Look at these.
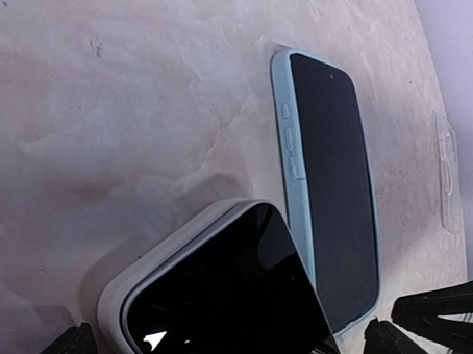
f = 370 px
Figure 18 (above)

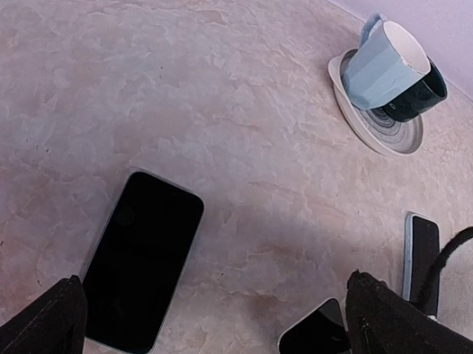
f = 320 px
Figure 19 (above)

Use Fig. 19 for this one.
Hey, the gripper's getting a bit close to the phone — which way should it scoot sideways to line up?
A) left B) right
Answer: A
